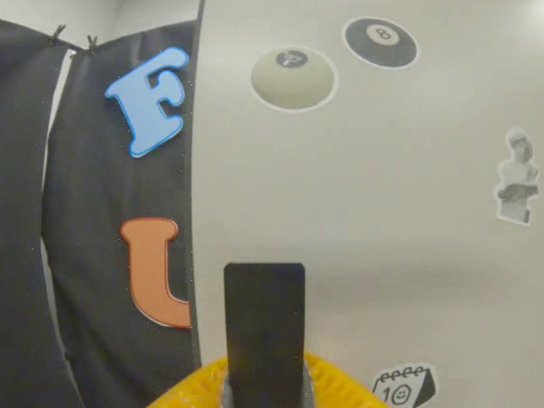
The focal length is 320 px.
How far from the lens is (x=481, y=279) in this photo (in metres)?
0.148

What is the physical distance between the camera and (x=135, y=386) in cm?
71.4

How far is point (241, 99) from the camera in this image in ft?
0.538

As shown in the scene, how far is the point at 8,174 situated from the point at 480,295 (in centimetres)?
113.9

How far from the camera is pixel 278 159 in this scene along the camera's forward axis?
0.523 feet

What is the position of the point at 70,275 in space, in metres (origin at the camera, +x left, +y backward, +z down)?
(0.612, -0.811, 0.231)

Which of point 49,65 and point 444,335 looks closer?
point 444,335

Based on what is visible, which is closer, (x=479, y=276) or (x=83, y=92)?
(x=479, y=276)

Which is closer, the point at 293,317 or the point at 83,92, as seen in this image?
the point at 293,317

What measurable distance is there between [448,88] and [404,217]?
0.097 m

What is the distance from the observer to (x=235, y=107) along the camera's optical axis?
0.163m

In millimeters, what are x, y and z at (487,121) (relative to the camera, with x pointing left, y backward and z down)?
(-129, -156, -62)

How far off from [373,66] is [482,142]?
8.0 cm

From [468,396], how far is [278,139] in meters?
0.219

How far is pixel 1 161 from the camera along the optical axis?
0.730 meters

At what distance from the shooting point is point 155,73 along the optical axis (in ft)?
2.787

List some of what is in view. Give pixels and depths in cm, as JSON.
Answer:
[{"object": "white shoe cabinet door", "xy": [411, 220], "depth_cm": 15.3}, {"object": "black handle", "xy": [265, 366], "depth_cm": 11.0}]

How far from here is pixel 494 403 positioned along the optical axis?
0.138 m
